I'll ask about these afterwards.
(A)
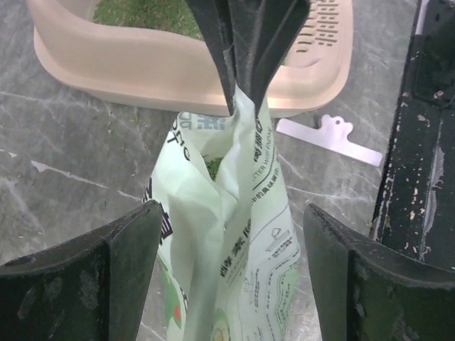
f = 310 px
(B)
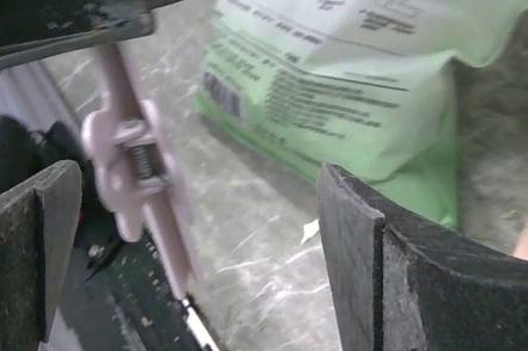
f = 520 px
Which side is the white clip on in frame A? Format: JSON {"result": "right"}
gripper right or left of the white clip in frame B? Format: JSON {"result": "right"}
